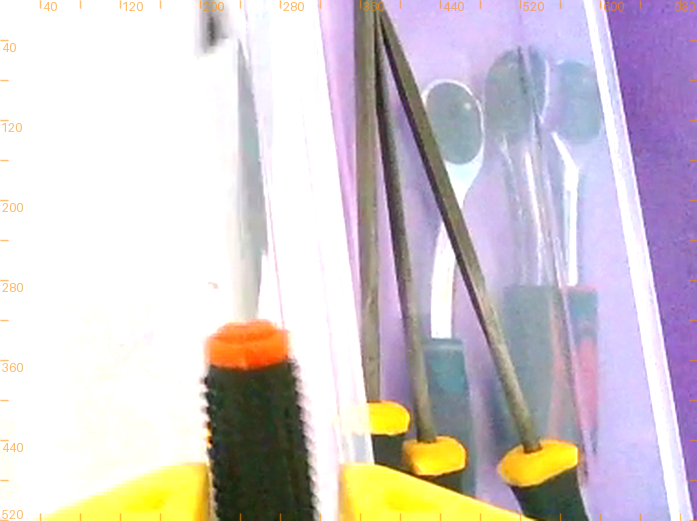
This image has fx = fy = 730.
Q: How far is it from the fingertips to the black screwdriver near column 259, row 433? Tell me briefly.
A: Measured at the fingertips, my distance to the black screwdriver near column 259, row 433 is 1.1cm.
